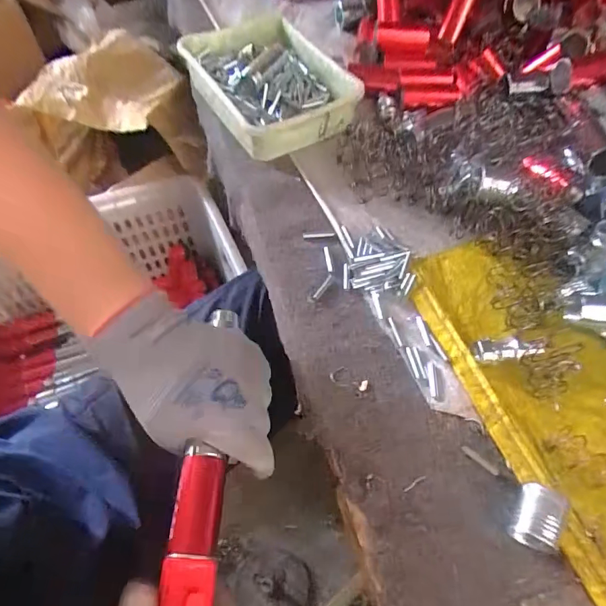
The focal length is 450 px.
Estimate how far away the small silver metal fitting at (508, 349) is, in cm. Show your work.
Edges: (472, 351), (545, 345)
Actual size: about 5.7 cm
Apparent size = sqrt((545 - 472)^2 + (351 - 345)^2) = 73 px
Distance from the camera = focal length * actual size / apparent size = 450 * 5.7 / 73 = 35.1 cm
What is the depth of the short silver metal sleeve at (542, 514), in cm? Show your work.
Edges: (550, 488), (532, 549)
Actual size: about 4.0 cm
Apparent size = sqrt((550 - 532)^2 + (549 - 488)^2) = 64 px
Distance from the camera = focal length * actual size / apparent size = 450 * 4.0 / 64 = 28.1 cm
